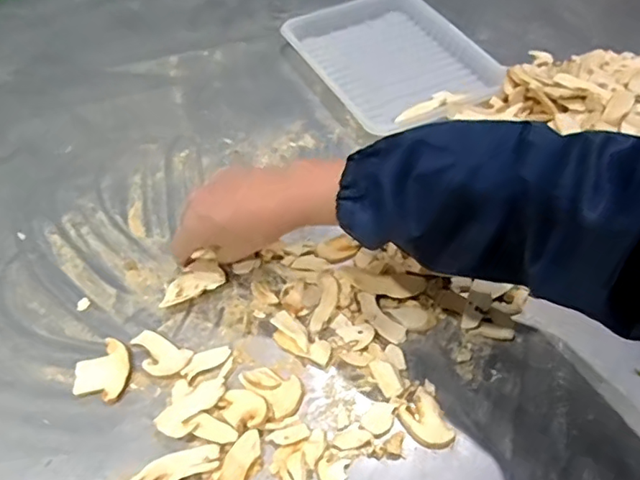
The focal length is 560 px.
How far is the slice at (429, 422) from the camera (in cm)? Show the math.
Opposite edges: (413, 393), (449, 446)
Physical span: about 4.9 cm
Span in the image = sqrt((449 - 413)^2 + (446 - 393)^2) = 64 px
Depth = focal length * physical span / span in the image = 560 * 4.9 / 64 = 42.9 cm
